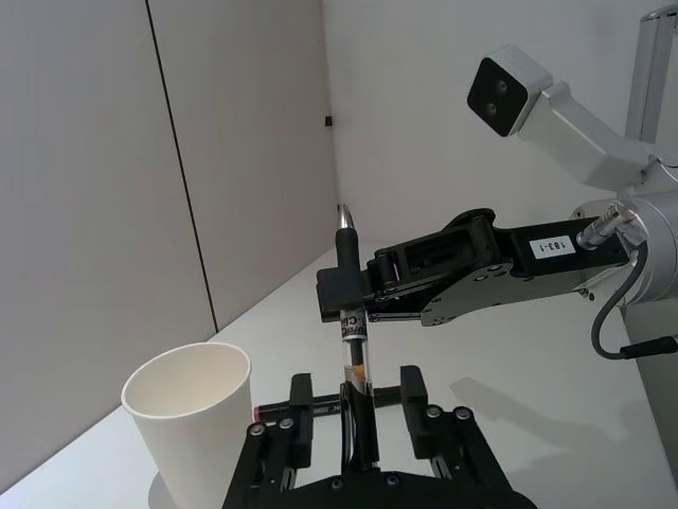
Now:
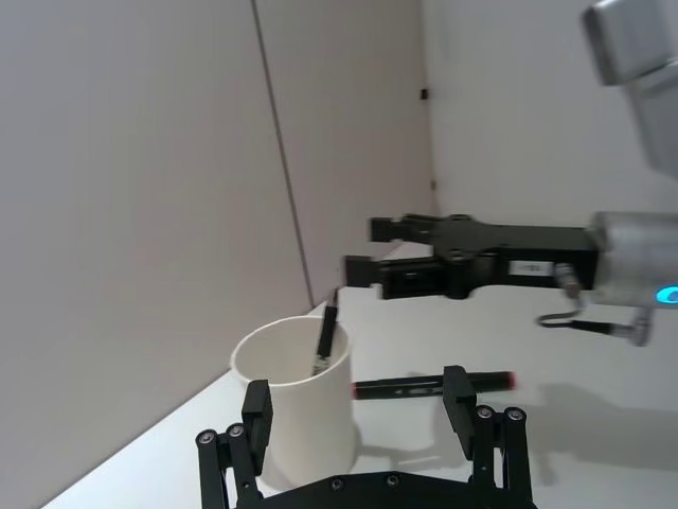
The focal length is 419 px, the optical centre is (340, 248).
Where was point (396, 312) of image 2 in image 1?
[300, 333]
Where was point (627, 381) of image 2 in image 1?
[502, 387]
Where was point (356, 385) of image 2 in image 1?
[258, 409]
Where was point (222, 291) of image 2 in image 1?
[115, 319]
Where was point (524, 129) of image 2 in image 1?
[419, 159]
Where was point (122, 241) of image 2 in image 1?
out of view
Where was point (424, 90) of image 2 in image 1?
[329, 117]
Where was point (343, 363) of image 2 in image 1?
[242, 388]
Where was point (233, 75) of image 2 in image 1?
[129, 95]
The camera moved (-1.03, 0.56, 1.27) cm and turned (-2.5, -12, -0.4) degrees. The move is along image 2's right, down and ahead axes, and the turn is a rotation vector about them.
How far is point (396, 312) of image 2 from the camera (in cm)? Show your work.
Same point in image 1: (300, 333)
Lens distortion: small
With the camera's turn undone = (300, 333) rotated by (2.5, 12, 0.4) degrees = (388, 314)
Disparity in x = 388 - 396 = -8 px, too small to triangulate
Estimated depth ≈ 55.6 cm
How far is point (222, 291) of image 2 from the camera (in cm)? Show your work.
Same point in image 1: (115, 319)
Lens distortion: small
With the camera's turn undone = (115, 319) rotated by (2.5, 12, 0.4) degrees = (219, 294)
Disparity in x = 219 - 222 = -3 px, too small to triangulate
Estimated depth ≈ 45.9 cm
